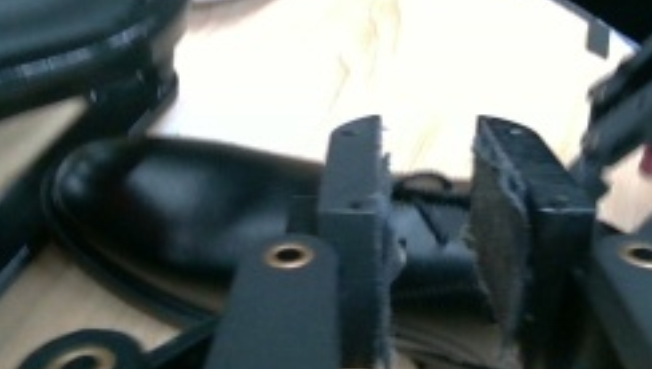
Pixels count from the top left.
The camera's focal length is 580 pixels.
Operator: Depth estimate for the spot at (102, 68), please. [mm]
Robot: 219 millimeters
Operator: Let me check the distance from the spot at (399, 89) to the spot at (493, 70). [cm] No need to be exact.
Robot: 9 centimeters
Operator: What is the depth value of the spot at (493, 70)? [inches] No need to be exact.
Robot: 17 inches
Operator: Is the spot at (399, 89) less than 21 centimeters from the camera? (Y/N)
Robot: N
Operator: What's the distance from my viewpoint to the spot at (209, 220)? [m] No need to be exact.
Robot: 0.24 meters
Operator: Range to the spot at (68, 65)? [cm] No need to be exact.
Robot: 21 centimeters
